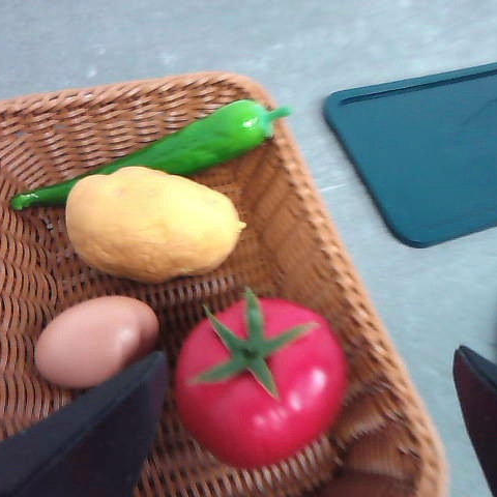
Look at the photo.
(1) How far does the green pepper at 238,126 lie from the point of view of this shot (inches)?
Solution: 11
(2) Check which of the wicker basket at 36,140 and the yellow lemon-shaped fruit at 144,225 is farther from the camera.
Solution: wicker basket
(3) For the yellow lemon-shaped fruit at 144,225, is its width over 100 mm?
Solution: no
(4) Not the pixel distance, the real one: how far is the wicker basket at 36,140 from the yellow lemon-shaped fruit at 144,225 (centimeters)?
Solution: 11
